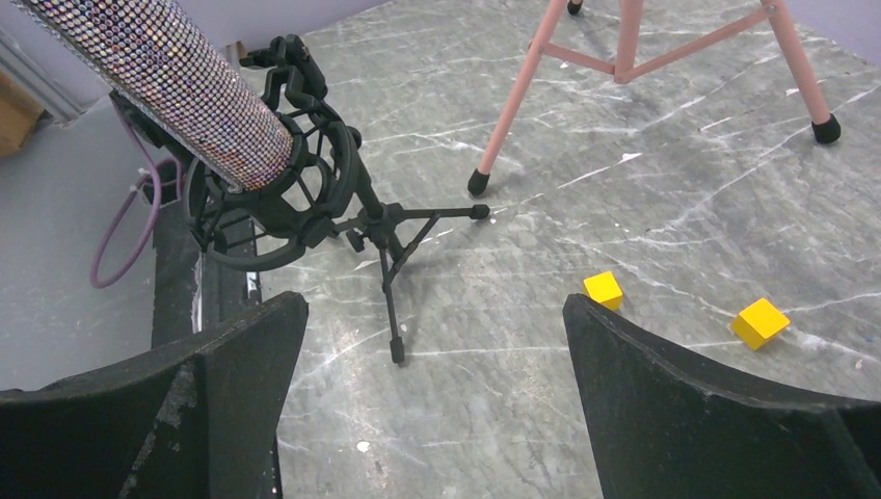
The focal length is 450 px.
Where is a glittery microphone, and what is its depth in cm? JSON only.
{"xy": [136, 38], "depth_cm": 15.7}
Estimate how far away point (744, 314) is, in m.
0.343
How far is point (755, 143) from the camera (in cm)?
45.7
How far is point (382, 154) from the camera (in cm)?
55.7
